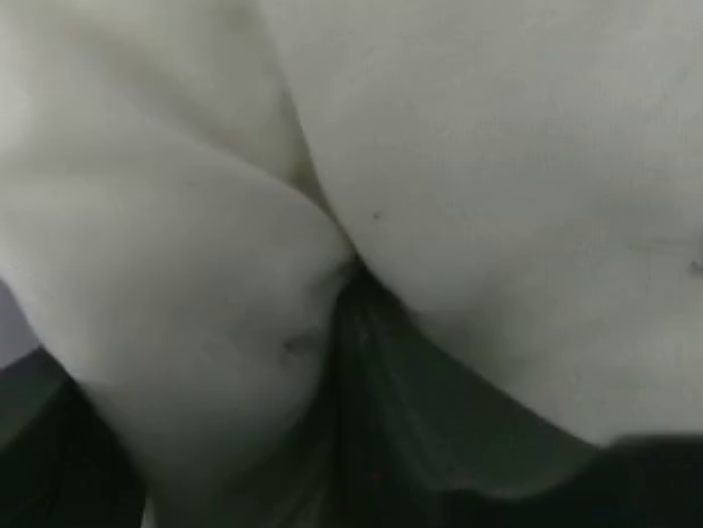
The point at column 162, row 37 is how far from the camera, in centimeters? Looks like 11.1 cm.
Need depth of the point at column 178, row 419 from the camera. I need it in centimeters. Roughly 11.3 cm from the viewpoint.
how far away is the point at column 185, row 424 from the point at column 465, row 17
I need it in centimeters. Close to 6.6 cm.
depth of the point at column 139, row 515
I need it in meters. That's 0.124 m.
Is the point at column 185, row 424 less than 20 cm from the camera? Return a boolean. True
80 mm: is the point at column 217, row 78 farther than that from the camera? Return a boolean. True
